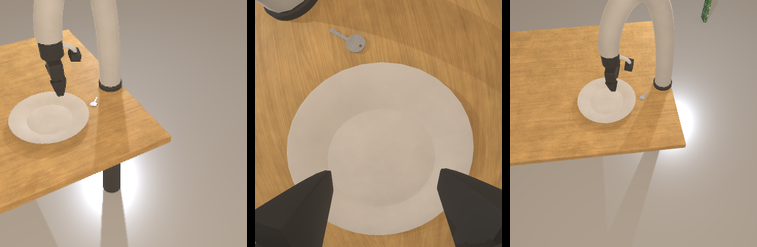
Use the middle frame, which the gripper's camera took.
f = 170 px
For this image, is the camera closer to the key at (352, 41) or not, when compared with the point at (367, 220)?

Yes.

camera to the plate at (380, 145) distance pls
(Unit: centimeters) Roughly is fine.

~22 centimeters.

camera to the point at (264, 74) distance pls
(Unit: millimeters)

~196 millimeters.

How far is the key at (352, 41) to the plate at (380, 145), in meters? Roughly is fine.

~0.14 meters.

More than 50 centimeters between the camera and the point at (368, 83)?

No.

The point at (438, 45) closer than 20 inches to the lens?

Yes.

